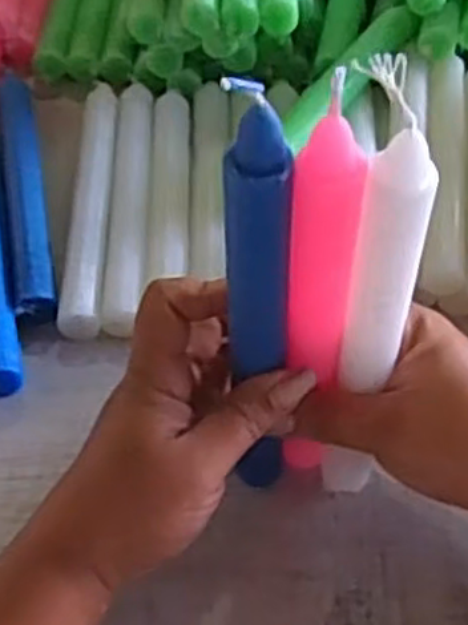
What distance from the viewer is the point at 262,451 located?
0.423 meters

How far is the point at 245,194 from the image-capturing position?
0.292m

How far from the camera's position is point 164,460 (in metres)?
0.338

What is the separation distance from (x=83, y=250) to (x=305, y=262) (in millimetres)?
203

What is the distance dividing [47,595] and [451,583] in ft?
0.574

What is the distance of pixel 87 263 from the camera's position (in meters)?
0.494

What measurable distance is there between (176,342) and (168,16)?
0.289 metres

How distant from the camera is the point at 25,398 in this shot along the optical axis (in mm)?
460

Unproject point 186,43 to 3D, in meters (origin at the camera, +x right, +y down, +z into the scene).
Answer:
(-0.029, -0.166, 0.573)

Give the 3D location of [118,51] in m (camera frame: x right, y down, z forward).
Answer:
(-0.076, -0.173, 0.617)

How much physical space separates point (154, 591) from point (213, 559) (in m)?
0.029

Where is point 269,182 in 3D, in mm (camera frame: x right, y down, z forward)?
(11, -40, 288)

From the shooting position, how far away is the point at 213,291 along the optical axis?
0.354 metres

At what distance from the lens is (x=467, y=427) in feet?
1.140

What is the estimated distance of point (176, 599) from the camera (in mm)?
391

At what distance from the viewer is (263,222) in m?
0.303

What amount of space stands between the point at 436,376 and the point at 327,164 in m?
0.108
